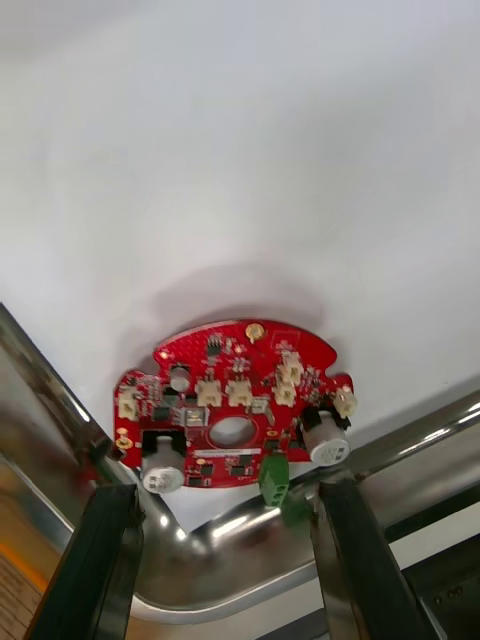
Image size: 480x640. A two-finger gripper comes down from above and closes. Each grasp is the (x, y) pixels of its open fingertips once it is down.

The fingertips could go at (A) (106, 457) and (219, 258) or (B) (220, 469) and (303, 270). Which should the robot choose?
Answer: B

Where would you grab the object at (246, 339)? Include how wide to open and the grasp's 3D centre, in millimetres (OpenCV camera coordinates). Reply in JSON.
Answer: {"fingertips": [[204, 473], [288, 279]], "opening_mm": 89, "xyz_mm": [5, 29, 152]}

